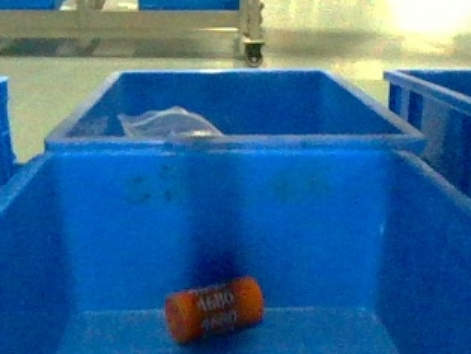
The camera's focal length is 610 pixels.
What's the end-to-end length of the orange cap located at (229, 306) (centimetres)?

8.6 centimetres.

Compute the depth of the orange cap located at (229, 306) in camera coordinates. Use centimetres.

52.2 centimetres.

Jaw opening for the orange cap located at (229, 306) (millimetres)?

40 millimetres.

